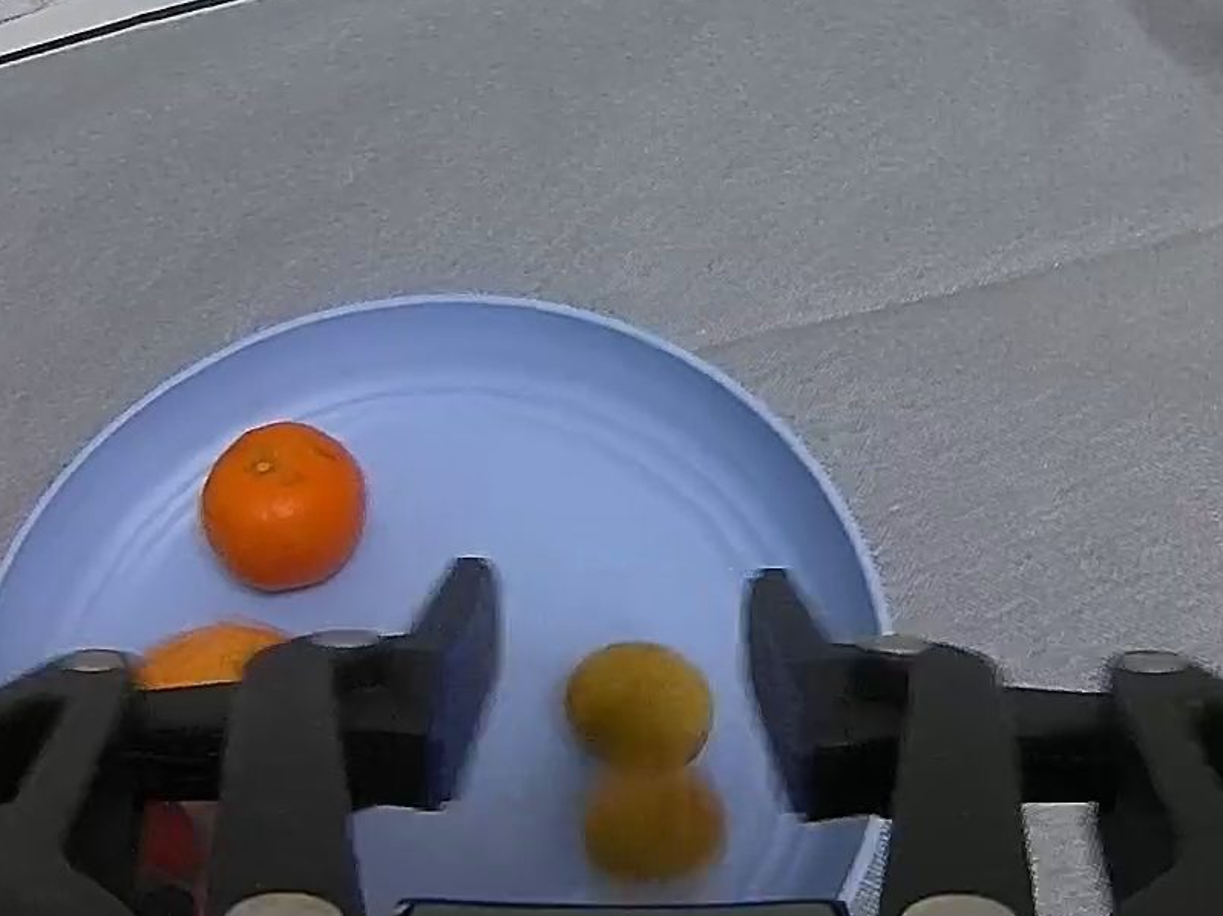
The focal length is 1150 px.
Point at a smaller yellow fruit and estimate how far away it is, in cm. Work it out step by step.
Pixel: (638, 702)
Opposite edges: (566, 705), (711, 705)
Size in the image = 711 - 566 = 145 px
True size ≈ 2.9 cm
Distance = focal length × true size / size in the image = 1150 × 2.9 / 145 = 23.0 cm
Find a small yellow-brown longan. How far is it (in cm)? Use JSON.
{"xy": [647, 820], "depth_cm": 20.2}
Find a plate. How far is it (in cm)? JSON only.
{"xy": [621, 487], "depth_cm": 26.5}
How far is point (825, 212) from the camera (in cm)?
32.7
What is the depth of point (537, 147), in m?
0.351
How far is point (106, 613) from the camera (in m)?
0.249
